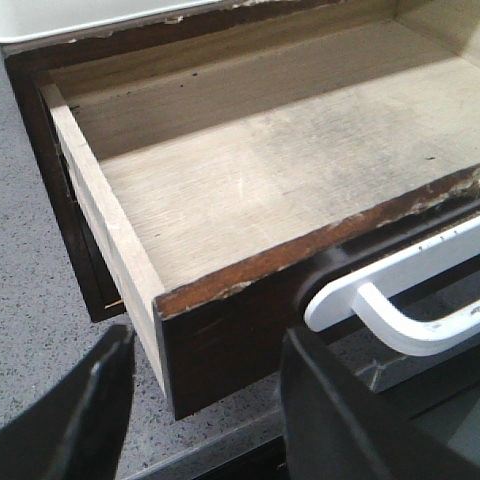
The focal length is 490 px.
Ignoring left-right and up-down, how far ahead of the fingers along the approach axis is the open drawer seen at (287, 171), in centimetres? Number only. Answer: 20.6
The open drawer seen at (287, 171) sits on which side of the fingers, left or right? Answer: right
